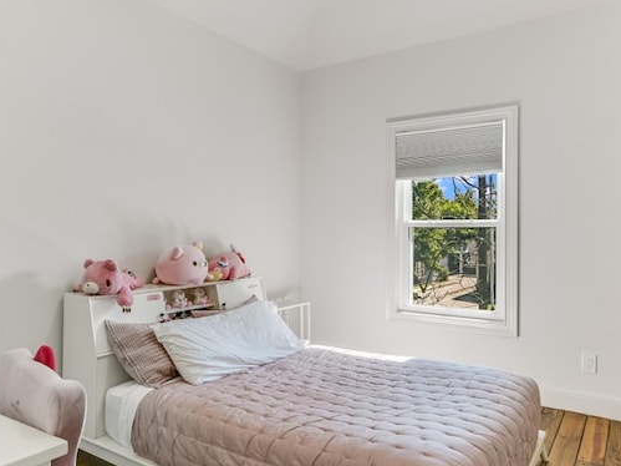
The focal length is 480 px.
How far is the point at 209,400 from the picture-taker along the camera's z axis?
7.01ft

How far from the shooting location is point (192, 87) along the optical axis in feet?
10.9

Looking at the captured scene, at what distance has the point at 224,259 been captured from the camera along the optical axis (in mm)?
3302

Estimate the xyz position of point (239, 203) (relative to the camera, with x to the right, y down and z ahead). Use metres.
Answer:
(-0.55, -0.23, 3.69)

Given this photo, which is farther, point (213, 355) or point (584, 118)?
point (584, 118)

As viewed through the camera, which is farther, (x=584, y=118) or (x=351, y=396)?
(x=584, y=118)

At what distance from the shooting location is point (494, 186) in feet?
11.3

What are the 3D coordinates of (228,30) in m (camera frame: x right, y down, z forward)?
(-0.60, -1.49, 3.50)

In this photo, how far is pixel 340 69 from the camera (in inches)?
160

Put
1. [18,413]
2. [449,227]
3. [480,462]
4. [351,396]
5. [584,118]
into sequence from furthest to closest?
[449,227] → [584,118] → [351,396] → [480,462] → [18,413]

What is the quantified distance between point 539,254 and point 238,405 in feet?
7.42

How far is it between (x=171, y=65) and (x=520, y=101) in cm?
239

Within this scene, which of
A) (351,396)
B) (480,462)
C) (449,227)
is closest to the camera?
(480,462)

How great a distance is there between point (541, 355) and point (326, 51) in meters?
2.90

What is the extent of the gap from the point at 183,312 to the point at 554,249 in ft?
8.03

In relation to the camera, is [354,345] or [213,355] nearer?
[213,355]

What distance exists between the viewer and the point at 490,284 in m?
3.47

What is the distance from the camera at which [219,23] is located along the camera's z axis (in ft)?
11.2

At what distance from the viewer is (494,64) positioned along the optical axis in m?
3.33

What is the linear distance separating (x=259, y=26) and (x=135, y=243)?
1.89 m

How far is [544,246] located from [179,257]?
7.86 ft

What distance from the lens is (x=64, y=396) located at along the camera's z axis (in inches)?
44.7

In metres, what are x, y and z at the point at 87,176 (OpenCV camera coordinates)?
(-1.25, -0.32, 2.72)
